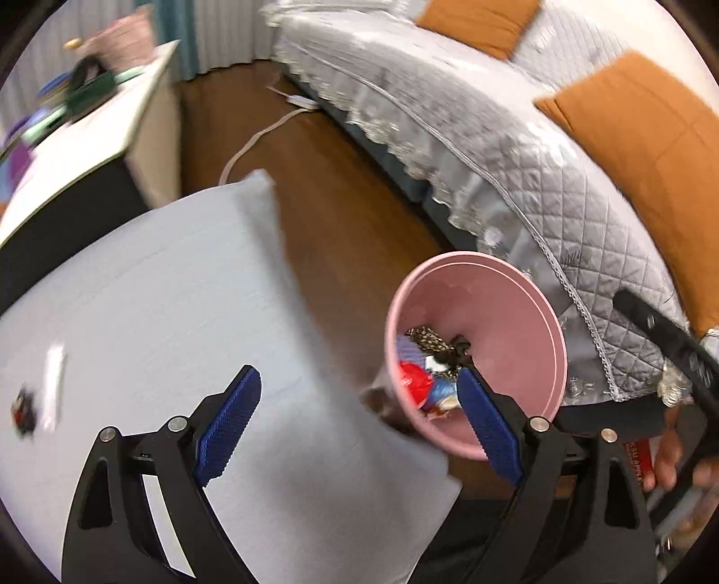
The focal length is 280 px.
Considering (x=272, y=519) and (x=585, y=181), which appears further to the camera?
(x=585, y=181)

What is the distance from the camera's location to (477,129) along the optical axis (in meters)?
0.393

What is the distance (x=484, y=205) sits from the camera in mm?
461

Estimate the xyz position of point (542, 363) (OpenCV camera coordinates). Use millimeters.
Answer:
(251, 97, 313)

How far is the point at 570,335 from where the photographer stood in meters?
0.373

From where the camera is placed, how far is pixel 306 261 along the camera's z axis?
62.7cm

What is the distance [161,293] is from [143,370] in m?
0.077

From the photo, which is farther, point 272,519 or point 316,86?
point 316,86

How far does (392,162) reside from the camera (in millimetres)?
667

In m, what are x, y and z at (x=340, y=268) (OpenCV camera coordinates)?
(-0.045, -0.055, 0.631)

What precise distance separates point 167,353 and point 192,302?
0.052m

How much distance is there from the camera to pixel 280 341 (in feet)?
0.715

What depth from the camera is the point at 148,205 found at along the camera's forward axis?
25.4 cm

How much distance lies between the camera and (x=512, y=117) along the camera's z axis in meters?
0.328

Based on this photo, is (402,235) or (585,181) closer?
(585,181)

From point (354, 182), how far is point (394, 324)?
618 mm

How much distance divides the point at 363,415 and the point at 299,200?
618 millimetres

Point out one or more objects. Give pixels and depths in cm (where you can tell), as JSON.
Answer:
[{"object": "pale grey tablecloth", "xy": [180, 292], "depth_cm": 22.1}, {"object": "wooden floor", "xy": [341, 188], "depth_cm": 75.4}, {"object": "white cabinet", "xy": [90, 135]}, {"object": "small dark scrap", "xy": [24, 408]}, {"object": "pink bin", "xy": [476, 265], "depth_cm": 34.5}, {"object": "white strip", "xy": [53, 386]}]
